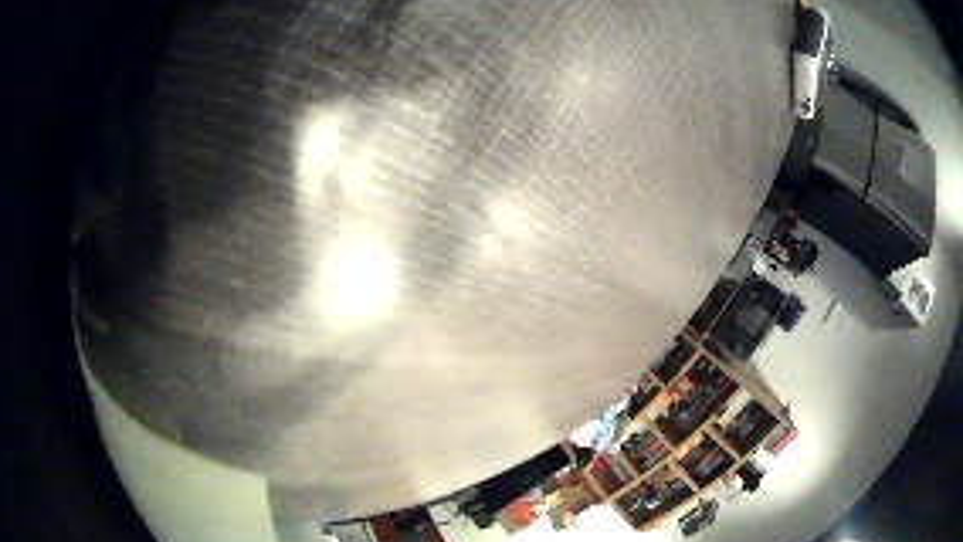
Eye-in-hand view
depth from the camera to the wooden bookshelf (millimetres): 1512
